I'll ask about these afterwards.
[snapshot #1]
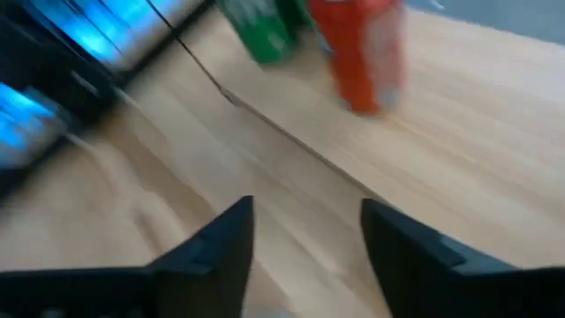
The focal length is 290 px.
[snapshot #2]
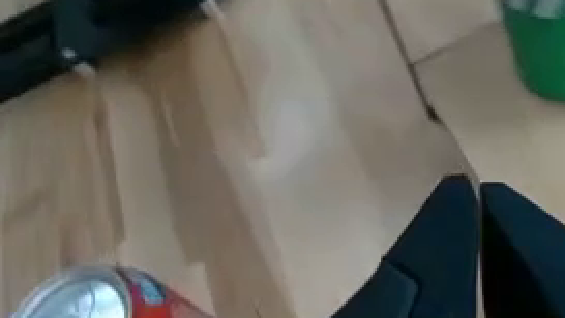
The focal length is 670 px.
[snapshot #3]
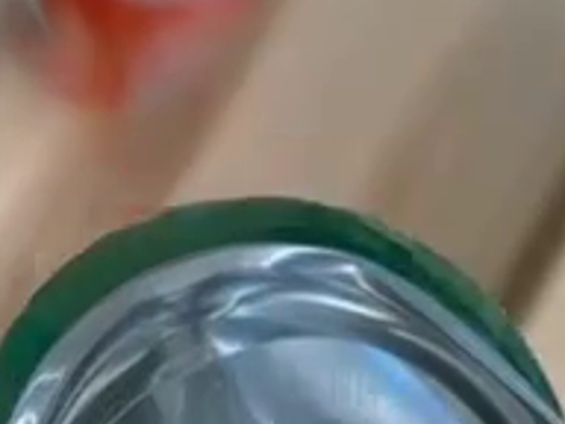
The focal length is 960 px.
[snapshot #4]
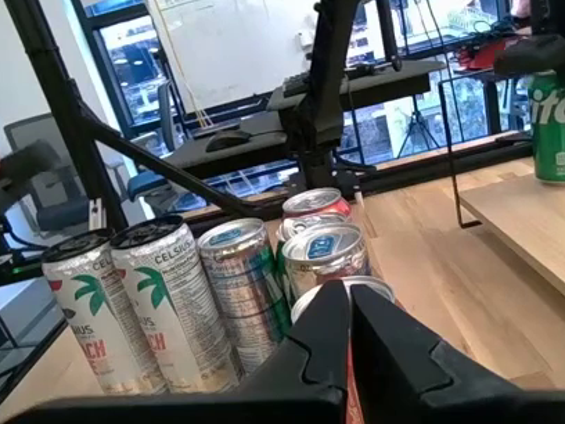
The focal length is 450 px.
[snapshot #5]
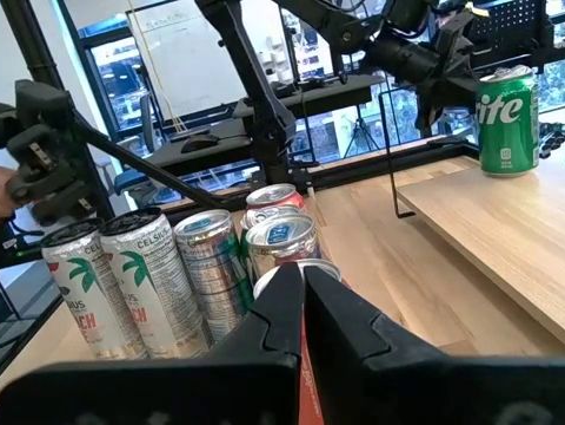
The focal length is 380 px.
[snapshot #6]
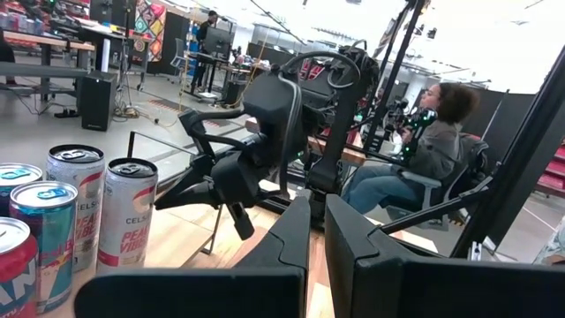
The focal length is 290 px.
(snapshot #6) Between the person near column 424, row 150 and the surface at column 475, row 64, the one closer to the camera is the person near column 424, row 150.
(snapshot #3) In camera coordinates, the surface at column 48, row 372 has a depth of 0.080 m.
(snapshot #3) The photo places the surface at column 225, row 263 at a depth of 0.083 m.
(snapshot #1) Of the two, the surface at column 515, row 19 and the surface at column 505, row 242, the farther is the surface at column 515, row 19.
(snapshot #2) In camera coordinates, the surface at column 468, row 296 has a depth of 0.066 m.
